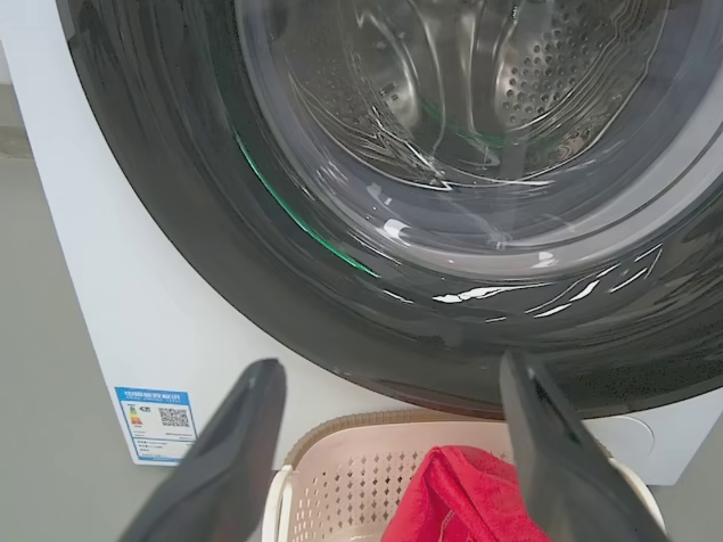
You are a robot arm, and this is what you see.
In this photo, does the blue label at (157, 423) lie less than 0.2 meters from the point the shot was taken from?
No
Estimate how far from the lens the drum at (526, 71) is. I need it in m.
0.345 meters
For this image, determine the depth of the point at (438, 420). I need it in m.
0.481 meters
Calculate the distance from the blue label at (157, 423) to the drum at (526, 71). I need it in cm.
43.3 centimeters
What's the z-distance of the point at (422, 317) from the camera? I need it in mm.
388 millimeters
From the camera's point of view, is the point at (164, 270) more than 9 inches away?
Yes
